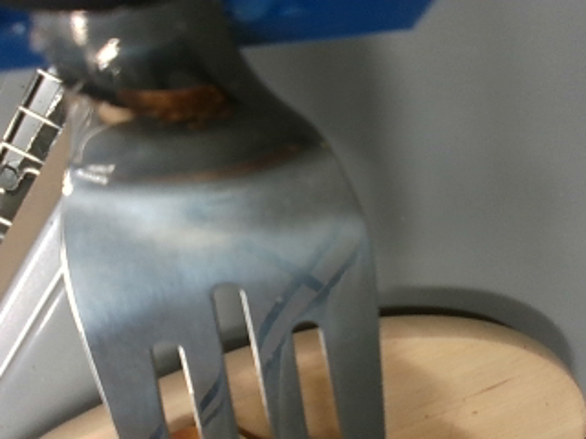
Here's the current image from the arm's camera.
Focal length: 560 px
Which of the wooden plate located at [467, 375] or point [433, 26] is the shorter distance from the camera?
point [433, 26]
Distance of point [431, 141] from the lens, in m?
0.129 m
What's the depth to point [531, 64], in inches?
4.8 in
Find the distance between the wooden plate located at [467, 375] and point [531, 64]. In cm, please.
7.7 cm
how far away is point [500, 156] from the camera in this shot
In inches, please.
5.2 in
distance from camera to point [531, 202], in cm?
14.1 cm
